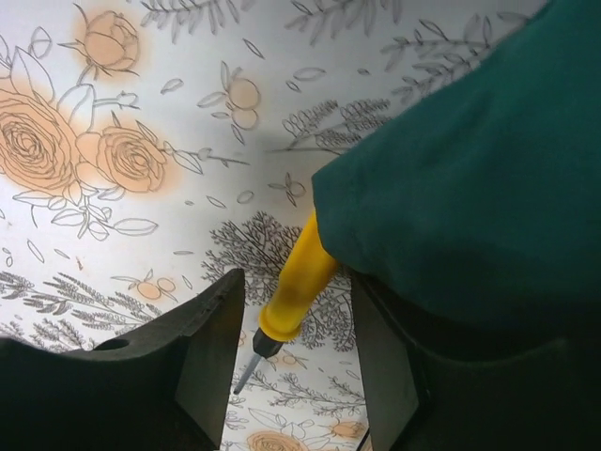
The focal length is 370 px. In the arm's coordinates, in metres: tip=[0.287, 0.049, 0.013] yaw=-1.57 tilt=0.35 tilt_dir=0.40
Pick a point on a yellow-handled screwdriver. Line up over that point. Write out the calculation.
Yellow-handled screwdriver: pixel (310, 268)
Going straight down, the gripper lands at: (297, 277)
Offset right in the picture ≈ 0.006 m
Offset up in the picture ≈ 0.010 m
Picture right, in the arm's axes = (cos(yaw), sin(yaw)) = (cos(-1.57), sin(-1.57)) = (0.001, -1.000)
Picture up, in the arm's axes = (-sin(yaw), cos(yaw)) = (1.000, 0.001)
Move = offset right * picture right + offset up * picture up = 0.006 * (0.001, -1.000) + 0.010 * (1.000, 0.001) = (0.010, -0.006) m
Goal = tip + move = (0.287, 0.049) + (0.010, -0.006) = (0.297, 0.043) m
Distance to move = sqrt(0.010^2 + (-0.006)^2) = 0.012 m
Lined up already (within 0.02 m)? 0.012 < 0.02, so yes
